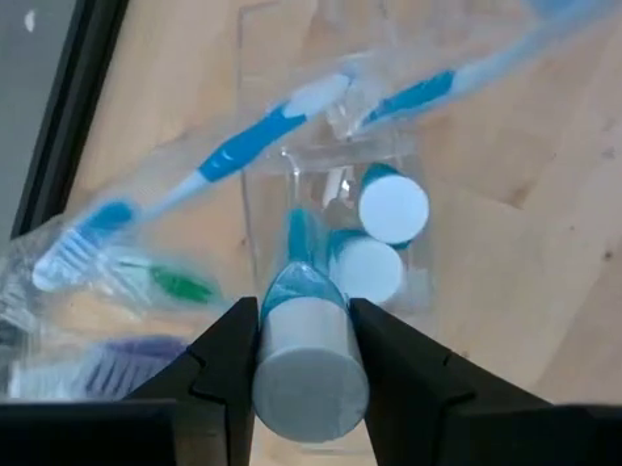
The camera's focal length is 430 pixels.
In this photo, of the toothbrush near 66,261 and the white cap near 310,378, the more distant one is the toothbrush.
The span of the white cap near 310,378 from edge to edge is 2 cm.
The estimated length of the white cap near 310,378 is 3 cm.
